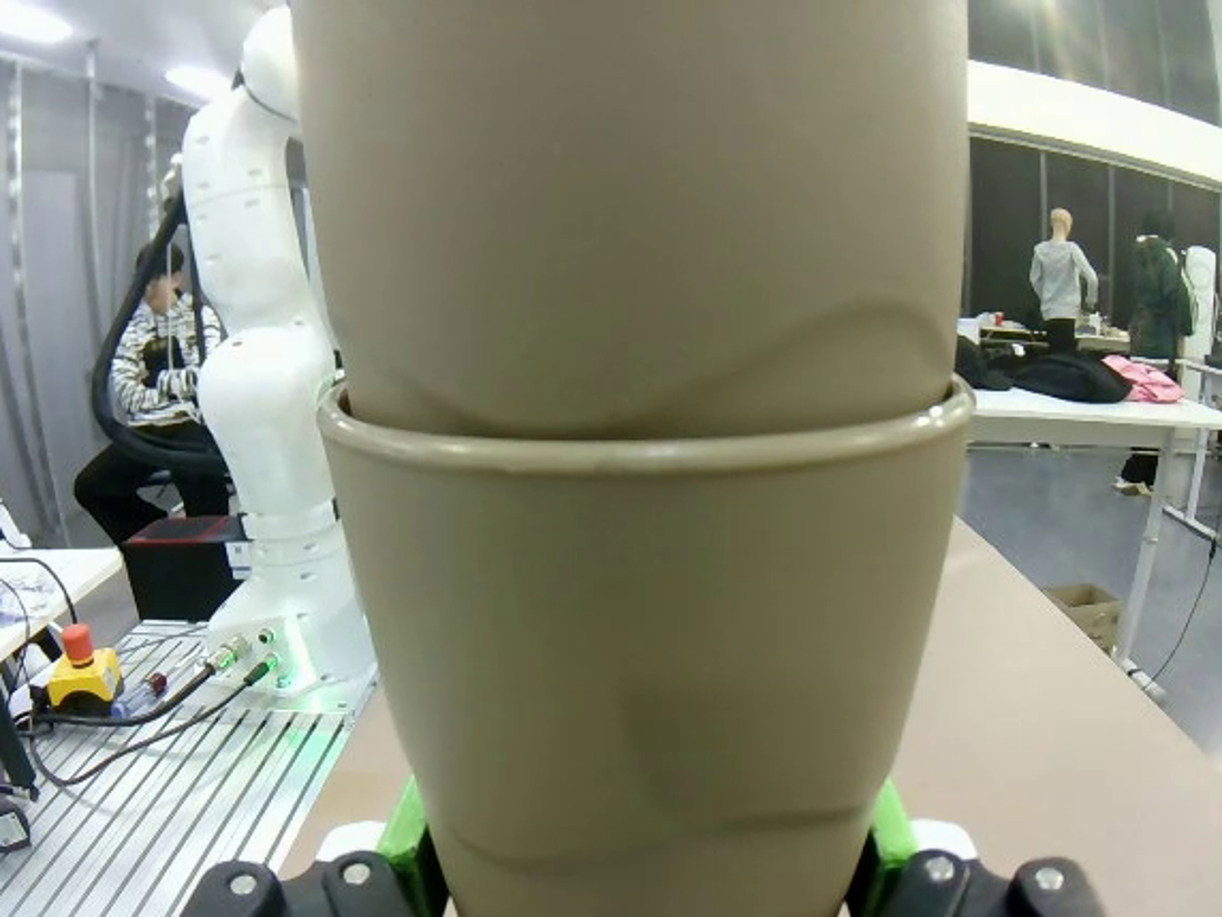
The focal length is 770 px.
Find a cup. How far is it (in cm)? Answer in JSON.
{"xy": [648, 646], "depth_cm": 6.7}
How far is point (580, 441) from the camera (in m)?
0.061
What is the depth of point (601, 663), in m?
0.068
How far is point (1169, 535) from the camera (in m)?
3.268
